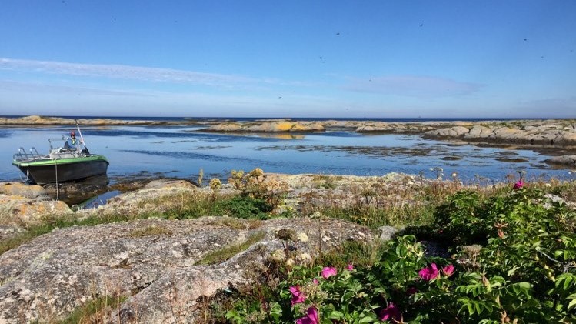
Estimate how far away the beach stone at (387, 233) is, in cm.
651.6
